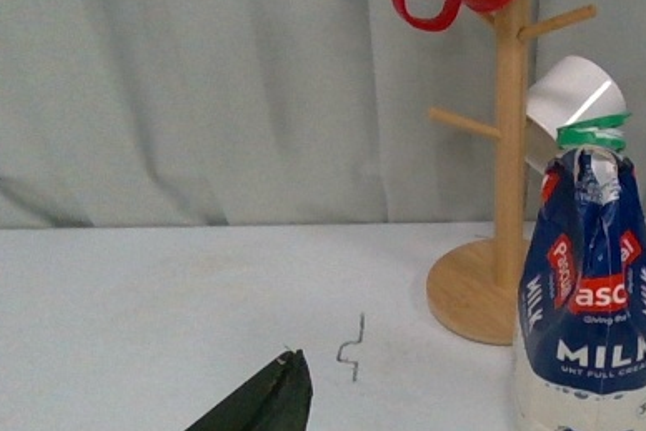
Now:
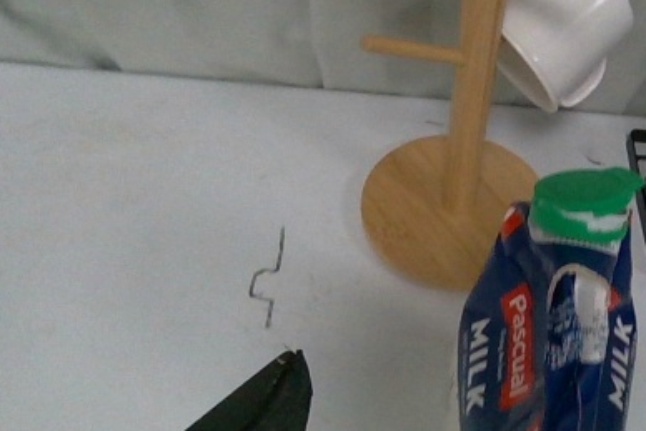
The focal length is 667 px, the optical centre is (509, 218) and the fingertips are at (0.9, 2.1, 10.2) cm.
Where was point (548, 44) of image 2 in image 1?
[564, 123]
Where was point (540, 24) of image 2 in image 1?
[556, 110]
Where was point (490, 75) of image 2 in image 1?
[522, 149]
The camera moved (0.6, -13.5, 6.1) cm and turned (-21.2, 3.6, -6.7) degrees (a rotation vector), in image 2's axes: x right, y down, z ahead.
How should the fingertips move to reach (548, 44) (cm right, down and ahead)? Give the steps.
In image 1: (564, 123)
Lens distortion: small
Without the rotation = (564, 123) rotated by (21.2, -3.6, 6.7) degrees = (554, -149)
Disparity in y = -149 - 44 = -193 px
Pixels from centre = -149 - 218 = -367 px
Depth = (focal length * move down - pixels from centre * move ahead) / disparity = (667 * (-13.5) - (-367) * 6.1) / (-193) = (-9004.5 - (-2238.7)) / (-193) = -6765.8 / (-193) = 35.1 cm
Right of the camera = (x - centre x) * depth / focal length = (548 - 509) * 35.1 / 667 = 2.1 cm
Down from the camera = (y - centre y) * depth / focal length = (44 - 218) * 35.1 / 667 = -9.2 cm
From the fingertips = (right, down, depth) - fingertips = (2.1, -9.2, 35.1) - (0.9, 2.1, 10.2) = (1.2, -11.3, 24.9) cm
Between the fingers? no
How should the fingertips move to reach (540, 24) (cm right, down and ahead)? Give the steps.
In image 1: (556, 110)
Lens distortion: small
Without the rotation = (556, 110) rotated by (21.2, -3.6, 6.7) degrees = (547, -167)
Disparity in y = -167 - 24 = -191 px
Pixels from centre = -167 - 218 = -385 px
Depth = (focal length * move down - pixels from centre * move ahead) / disparity = (667 * (-13.5) - (-385) * 6.1) / (-191) = (-9004.5 - (-2348.5)) / (-191) = -6656 / (-191) = 34.8 cm
Right of the camera = (x - centre x) * depth / focal length = (540 - 509) * 34.8 / 667 = 1.6 cm
Down from the camera = (y - centre y) * depth / focal length = (24 - 218) * 34.8 / 667 = -10.1 cm
From the fingertips = (right, down, depth) - fingertips = (1.6, -10.1, 34.8) - (0.9, 2.1, 10.2) = (0.7, -12.2, 24.6) cm
Between the fingers? no
